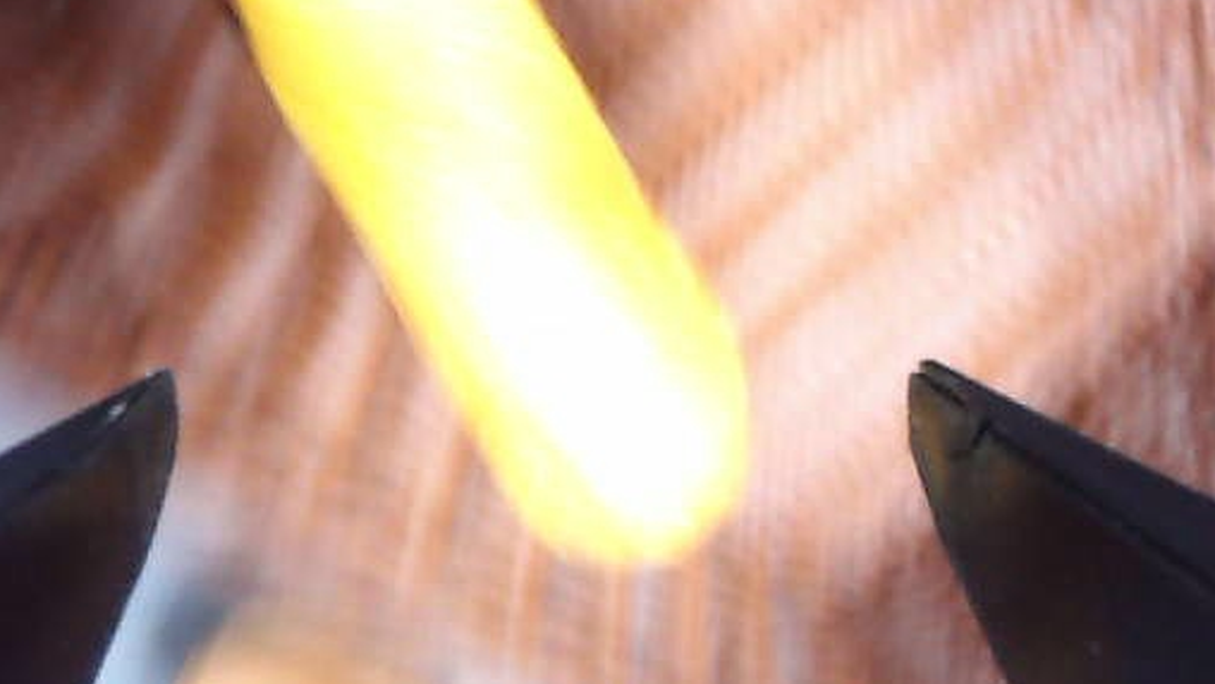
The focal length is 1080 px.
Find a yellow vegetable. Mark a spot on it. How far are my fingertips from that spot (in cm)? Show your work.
Where the fingertips would meet: pixel (545, 402), depth ≈ 13.3 cm
Yellow vegetable: pixel (579, 343), depth ≈ 19.4 cm
Forward = object depth − fingertip depth = 19.4 − 13.3 = 6.1 cm
Right of the fingertips ≈ 0.6 cm
Down from the fingertips ≈ 0.2 cm
Straight-line distance = √(forward² + right² + down²) = √(6.1² + 0.6² + 0.2²) = 6.1 cm
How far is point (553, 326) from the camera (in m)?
0.19
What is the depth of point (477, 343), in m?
0.19
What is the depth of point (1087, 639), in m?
0.09
